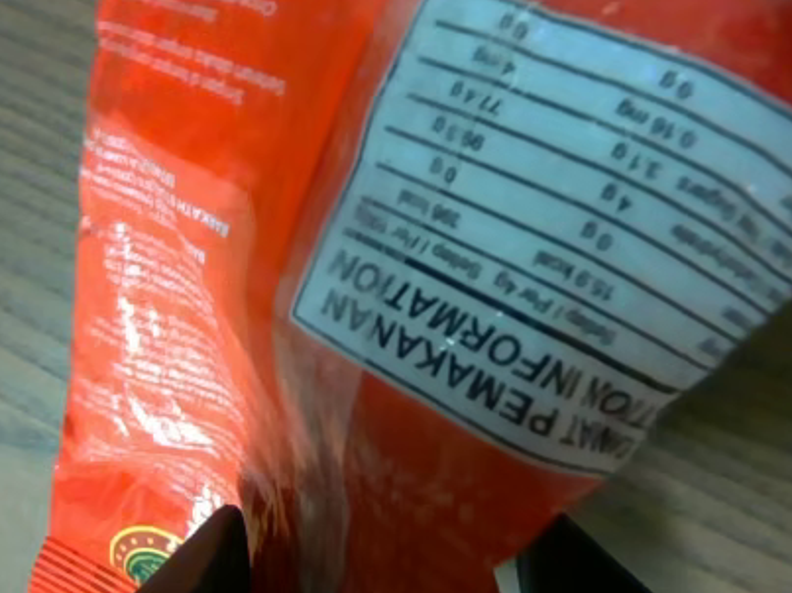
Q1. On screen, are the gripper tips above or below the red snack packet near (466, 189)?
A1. Below

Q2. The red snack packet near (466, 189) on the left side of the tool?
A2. No

